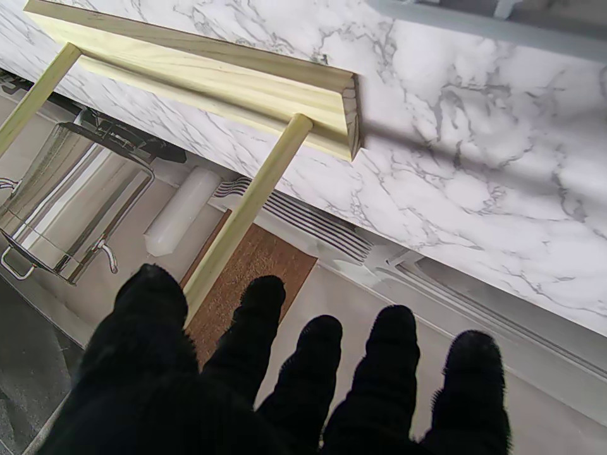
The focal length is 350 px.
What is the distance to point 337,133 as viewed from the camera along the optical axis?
0.24 meters

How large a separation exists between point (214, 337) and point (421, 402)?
11.03 inches

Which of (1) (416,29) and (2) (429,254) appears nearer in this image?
(1) (416,29)

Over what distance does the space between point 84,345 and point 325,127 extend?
475 millimetres

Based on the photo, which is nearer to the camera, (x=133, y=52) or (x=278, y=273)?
(x=133, y=52)

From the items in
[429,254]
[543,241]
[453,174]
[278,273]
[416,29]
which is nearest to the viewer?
[416,29]

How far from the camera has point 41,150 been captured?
2.092 ft

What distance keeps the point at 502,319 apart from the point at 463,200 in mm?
264

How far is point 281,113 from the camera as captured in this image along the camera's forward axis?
0.25 metres

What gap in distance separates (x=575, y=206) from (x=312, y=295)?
0.32 m

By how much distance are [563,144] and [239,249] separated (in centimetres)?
40.4

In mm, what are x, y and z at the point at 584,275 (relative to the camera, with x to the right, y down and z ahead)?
(216, 37, 286)

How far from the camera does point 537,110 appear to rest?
0.17 meters

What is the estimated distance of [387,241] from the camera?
479 mm

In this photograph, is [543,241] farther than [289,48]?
Yes

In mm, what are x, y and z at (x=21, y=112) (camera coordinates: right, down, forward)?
(-276, -114, 316)

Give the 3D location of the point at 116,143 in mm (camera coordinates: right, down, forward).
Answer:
(-356, -160, 630)

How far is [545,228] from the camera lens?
254 millimetres

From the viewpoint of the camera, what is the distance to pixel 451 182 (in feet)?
0.85

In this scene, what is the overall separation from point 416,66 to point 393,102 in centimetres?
3.2

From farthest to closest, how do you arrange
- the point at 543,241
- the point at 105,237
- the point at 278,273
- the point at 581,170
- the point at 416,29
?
1. the point at 105,237
2. the point at 278,273
3. the point at 543,241
4. the point at 581,170
5. the point at 416,29

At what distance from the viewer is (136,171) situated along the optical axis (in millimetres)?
590

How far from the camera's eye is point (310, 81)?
0.21m
